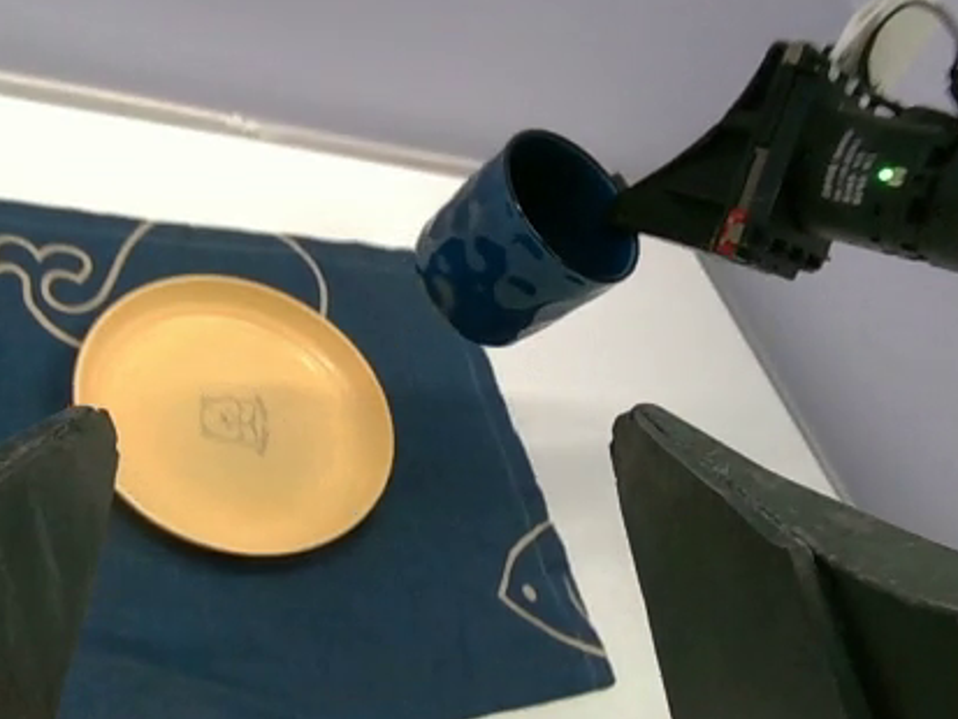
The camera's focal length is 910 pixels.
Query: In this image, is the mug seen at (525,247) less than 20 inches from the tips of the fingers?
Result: Yes
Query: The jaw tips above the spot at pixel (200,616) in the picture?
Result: Yes.
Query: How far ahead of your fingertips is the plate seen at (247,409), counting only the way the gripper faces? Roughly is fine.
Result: 24 centimetres along the approach axis.
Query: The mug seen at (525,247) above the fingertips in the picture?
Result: Yes.
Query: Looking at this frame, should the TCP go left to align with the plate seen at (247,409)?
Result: Yes
